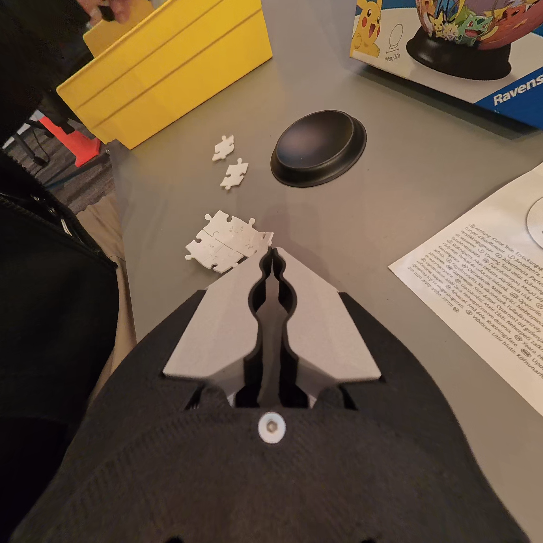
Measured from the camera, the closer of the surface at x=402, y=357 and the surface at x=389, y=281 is the surface at x=402, y=357.
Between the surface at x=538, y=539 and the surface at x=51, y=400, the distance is 29.3 cm.
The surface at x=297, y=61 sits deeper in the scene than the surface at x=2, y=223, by 11.6 cm.
